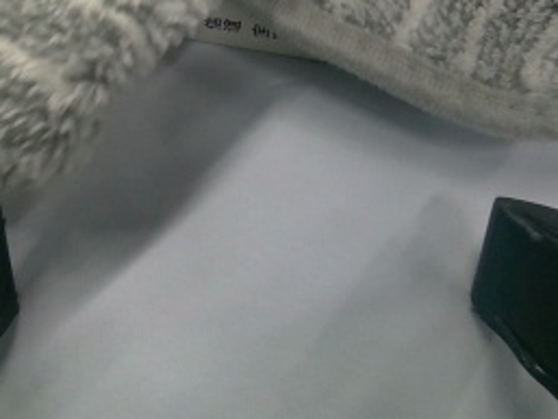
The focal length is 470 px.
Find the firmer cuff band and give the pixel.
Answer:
[404, 68]

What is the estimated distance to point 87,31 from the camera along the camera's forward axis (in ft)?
0.245

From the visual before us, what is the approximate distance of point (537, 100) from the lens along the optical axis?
0.348ft

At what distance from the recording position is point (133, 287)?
0.096m

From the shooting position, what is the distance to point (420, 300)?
105 millimetres

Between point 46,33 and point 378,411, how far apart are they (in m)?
0.091

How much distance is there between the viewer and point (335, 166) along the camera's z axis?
11.6 centimetres

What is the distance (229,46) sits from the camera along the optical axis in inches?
5.01

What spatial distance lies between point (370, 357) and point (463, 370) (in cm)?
1.9

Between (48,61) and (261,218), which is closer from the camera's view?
(48,61)

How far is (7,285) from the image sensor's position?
0.077 metres

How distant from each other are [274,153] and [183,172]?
2.2 centimetres

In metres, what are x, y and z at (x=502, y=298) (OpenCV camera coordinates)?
(0.038, 0.015, 0.086)

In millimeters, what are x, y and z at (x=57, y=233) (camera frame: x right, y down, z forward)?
(-49, 5, 99)

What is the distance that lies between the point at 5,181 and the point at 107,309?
35 millimetres

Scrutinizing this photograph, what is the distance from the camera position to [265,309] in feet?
0.325

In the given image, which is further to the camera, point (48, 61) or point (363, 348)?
point (363, 348)

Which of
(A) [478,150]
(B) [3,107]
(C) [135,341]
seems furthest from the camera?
(A) [478,150]
